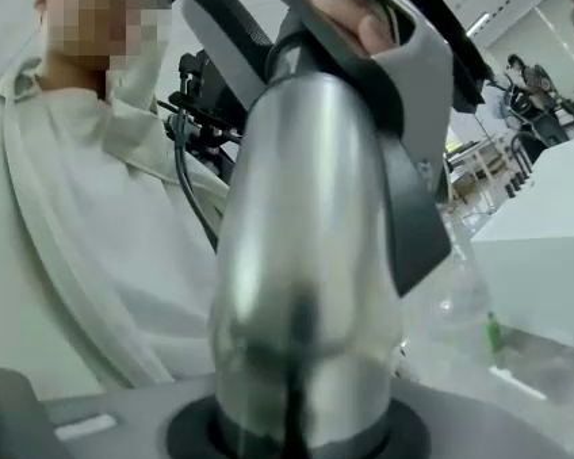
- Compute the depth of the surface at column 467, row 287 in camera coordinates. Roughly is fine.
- 119 centimeters
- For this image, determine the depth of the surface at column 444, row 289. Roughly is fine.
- 139 centimeters
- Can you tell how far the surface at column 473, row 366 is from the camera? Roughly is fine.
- 64 centimeters
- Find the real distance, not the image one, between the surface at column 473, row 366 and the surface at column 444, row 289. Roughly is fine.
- 87 centimeters
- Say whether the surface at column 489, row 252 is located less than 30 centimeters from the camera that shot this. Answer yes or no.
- no
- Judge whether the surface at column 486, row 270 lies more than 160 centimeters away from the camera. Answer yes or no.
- no
